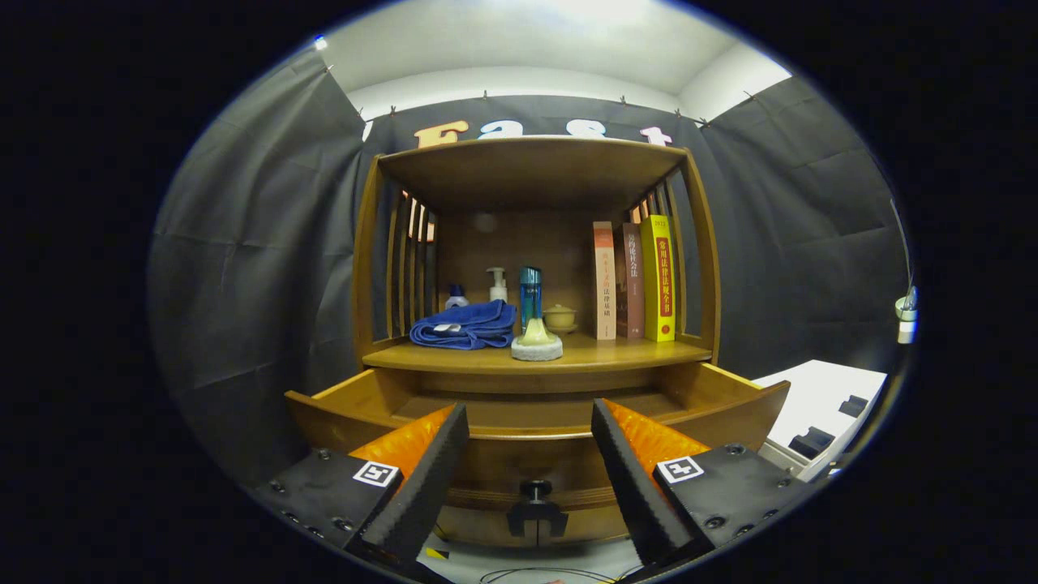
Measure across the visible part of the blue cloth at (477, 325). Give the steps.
Actual size ≈ 19.8 cm
Opposite edges: (411, 331), (514, 322)
Apparent size = √((514 − 411)² + (331 − 322)²) = 103 px
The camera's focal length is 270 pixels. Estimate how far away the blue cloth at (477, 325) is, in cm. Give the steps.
Depth = focal length × actual size / apparent size = 270 × 19.8 / 103 = 51.9 cm
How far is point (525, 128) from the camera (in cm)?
110.5
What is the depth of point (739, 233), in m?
0.961
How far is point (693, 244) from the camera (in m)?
0.903
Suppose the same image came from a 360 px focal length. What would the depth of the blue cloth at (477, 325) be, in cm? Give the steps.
Depth = focal length × actual size / apparent size = 360 × 19.8 / 103 = 69.2 cm
